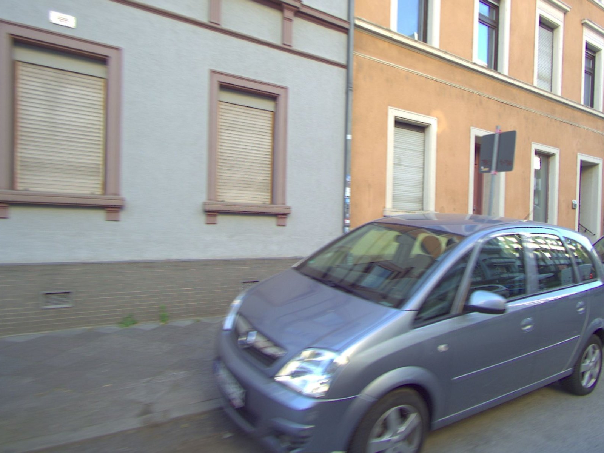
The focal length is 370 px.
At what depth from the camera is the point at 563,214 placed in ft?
34.9

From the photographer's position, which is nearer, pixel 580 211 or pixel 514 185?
pixel 514 185

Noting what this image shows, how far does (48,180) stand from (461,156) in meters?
7.79

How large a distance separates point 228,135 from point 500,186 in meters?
6.90

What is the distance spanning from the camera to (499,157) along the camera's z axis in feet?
18.8

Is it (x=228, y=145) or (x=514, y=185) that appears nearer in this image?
(x=228, y=145)

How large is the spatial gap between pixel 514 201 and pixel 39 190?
9891mm

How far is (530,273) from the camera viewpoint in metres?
3.04

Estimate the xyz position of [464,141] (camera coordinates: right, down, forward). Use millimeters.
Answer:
(3758, -1879, 8440)

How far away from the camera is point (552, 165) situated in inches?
405

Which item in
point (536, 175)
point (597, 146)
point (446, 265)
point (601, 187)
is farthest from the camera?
point (601, 187)

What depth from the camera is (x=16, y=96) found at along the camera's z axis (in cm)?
463

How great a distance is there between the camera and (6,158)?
4.60 metres

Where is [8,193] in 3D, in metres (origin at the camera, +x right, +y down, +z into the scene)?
(-3.36, -0.36, 4.38)

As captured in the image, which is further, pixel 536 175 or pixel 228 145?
pixel 536 175

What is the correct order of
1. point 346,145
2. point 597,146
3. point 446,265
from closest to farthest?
point 446,265, point 346,145, point 597,146

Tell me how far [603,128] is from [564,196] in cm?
321

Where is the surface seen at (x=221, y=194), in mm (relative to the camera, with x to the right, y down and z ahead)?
(-1255, -487, 5883)

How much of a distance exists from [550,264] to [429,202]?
15.4 ft

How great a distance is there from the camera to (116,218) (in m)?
4.99

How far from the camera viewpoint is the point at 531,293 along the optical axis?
2.95 m

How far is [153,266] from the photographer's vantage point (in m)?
5.13

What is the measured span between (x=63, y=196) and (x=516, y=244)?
4.97 metres
